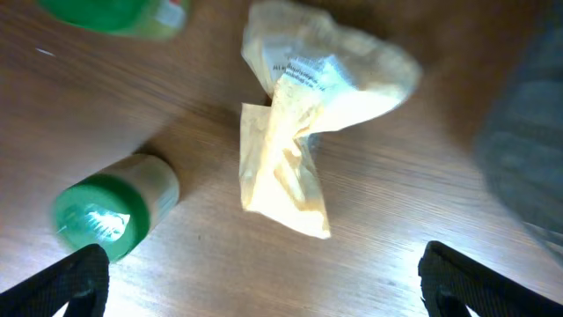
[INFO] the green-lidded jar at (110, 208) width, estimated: 61 mm
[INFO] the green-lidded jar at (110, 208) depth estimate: 205 mm
